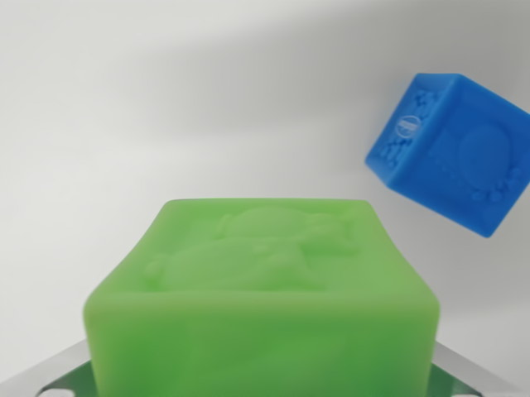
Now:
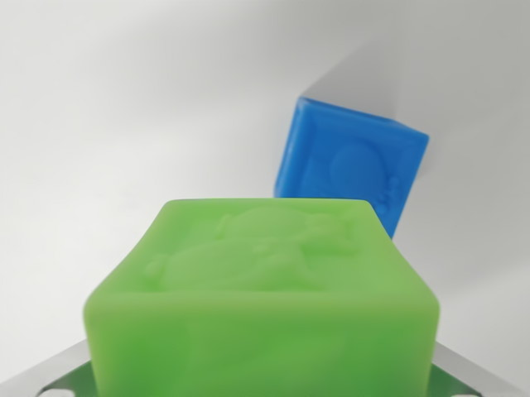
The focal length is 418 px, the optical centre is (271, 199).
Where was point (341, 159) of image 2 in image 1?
[475, 137]
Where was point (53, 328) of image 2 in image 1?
[102, 252]
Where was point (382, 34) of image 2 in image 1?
[514, 32]
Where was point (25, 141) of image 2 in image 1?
[131, 52]
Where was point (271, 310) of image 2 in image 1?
moved
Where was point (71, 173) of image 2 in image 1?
[169, 96]
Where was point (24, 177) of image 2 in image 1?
[119, 89]
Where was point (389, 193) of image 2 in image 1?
[510, 182]
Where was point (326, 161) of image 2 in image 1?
[460, 136]
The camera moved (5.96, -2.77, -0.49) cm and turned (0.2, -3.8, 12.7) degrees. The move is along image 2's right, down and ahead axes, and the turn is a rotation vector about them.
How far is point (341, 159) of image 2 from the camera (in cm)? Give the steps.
Same point in image 1: (475, 137)
Lens distortion: small
Corrected for the turn = (475, 137) rotated by (-0.2, 3.8, -12.7) degrees = (491, 88)
Parallax in x = 491 − 341 = 150 px
Pixels from centre = 491 − 271 = 220 px
Depth = (focal length × move right − pixels from centre × move ahead) ÷ parallax = (418 × 5.96 − 220 × (-0.49)) ÷ 150 = (2491.28 − (-107.8)) ÷ 150 = 2599.08 ÷ 150 = 17.3 cm
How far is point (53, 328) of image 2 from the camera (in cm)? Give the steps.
Same point in image 1: (102, 252)
Lens distortion: small
Corrected for the turn = (102, 252) rotated by (-0.2, 3.8, -12.7) degrees = (149, 284)
Parallax in x = 149 − 53 = 96 px
Pixels from centre = 149 − 271 = -122 px
Depth = (focal length × move right − pixels from centre × move ahead) ÷ parallax = (418 × 5.96 − (-122) × (-0.49)) ÷ 96 = (2491.28 − 59.78) ÷ 96 = 2431.5 ÷ 96 = 25.3 cm
